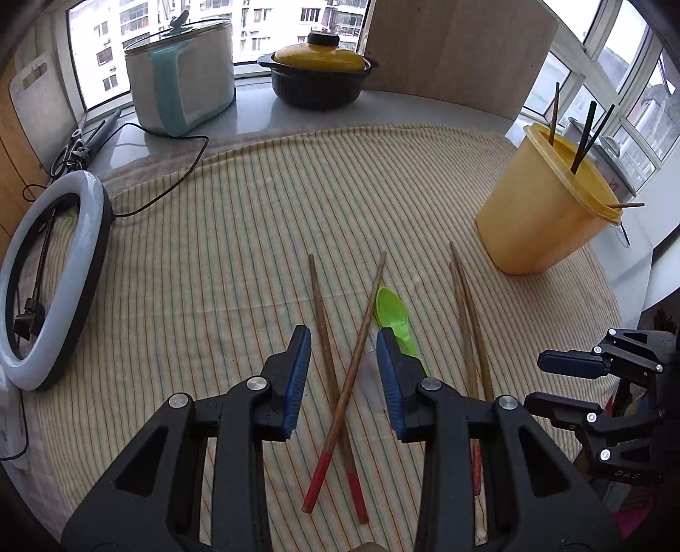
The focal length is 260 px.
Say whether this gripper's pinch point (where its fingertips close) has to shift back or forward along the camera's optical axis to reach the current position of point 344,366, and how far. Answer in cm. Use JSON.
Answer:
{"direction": "forward", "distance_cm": 5.2}

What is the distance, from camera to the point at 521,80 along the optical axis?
0.455 meters

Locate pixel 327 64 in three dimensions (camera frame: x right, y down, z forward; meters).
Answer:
(-0.020, -0.290, 0.289)

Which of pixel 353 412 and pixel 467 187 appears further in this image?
pixel 467 187

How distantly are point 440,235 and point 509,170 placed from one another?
105 mm

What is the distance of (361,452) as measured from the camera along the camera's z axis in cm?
15.2

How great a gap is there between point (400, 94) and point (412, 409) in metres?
0.576

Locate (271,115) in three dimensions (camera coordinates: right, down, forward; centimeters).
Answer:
(-10.4, -22.9, 33.3)

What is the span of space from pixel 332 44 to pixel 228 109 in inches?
7.51

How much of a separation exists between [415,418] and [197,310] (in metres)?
0.177

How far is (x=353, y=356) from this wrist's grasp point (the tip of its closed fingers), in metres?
0.059

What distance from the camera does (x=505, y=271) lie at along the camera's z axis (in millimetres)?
252

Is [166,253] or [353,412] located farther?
[166,253]

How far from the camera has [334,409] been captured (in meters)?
0.165

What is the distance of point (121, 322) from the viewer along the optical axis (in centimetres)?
15.8

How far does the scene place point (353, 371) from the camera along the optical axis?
0.174 m

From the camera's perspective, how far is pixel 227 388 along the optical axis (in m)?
0.158

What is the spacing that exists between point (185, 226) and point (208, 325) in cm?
10.2

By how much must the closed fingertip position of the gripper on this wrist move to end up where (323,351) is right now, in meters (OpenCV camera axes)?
(-0.013, 0.026, 0.054)

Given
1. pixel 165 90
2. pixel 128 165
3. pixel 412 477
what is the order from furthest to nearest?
pixel 128 165, pixel 165 90, pixel 412 477

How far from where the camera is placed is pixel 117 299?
0.165 m

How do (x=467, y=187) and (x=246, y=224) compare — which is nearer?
(x=246, y=224)

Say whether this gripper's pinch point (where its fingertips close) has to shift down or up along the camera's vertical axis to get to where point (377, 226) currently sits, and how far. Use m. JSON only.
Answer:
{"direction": "up", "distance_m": 0.076}

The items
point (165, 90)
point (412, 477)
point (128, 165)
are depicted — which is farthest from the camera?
point (128, 165)

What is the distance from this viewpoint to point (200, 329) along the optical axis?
174 millimetres

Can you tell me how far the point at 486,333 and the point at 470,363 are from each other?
0.124 feet

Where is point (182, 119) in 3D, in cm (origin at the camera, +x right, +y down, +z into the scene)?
(-19.8, -18.6, 24.4)
